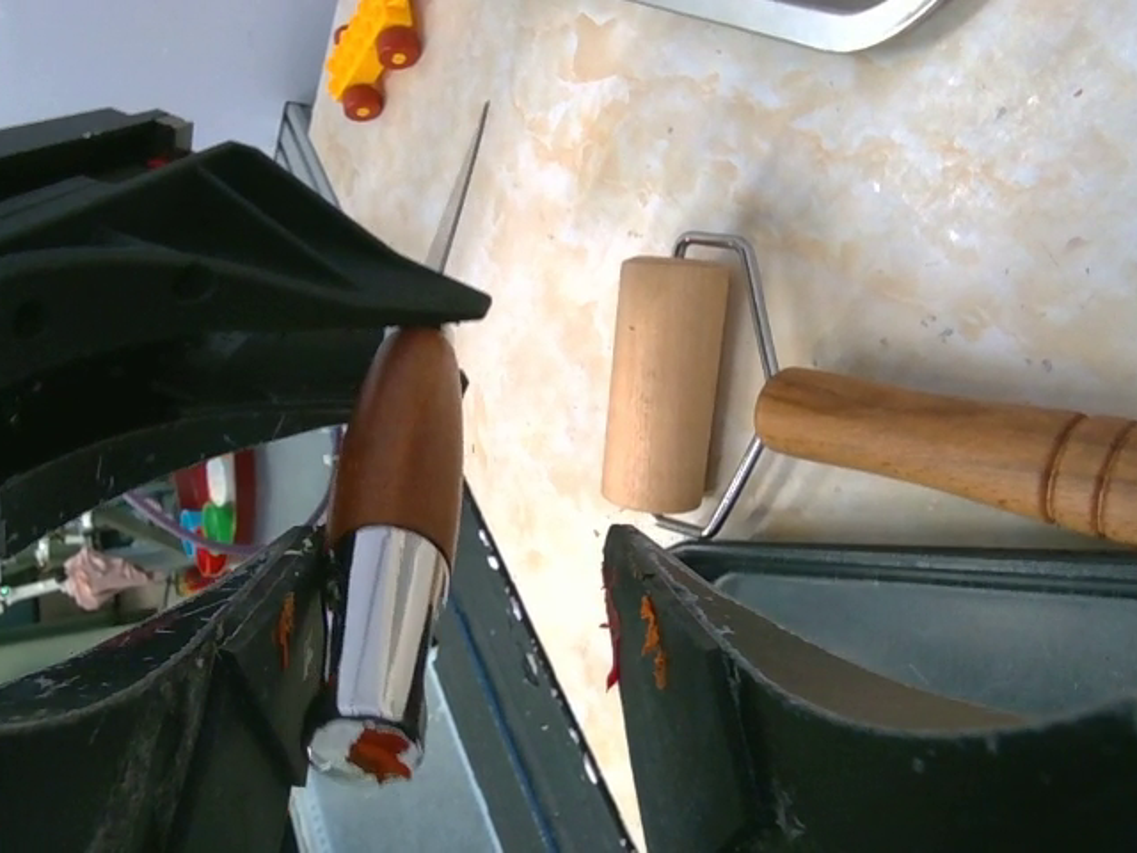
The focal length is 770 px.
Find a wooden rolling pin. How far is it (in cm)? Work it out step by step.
Position in the image: (665, 382)
Opposite edges: (653, 513), (677, 258)
Size in pixels = sqrt((677 - 653)^2 + (513 - 258)^2) = 256 px
Real size ≈ 9.5 cm
Depth = focal length * real size / size in pixels = 770 * 9.5 / 256 = 28.6 cm
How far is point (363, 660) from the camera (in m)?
0.12
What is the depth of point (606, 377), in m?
0.36
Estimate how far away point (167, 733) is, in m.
0.07
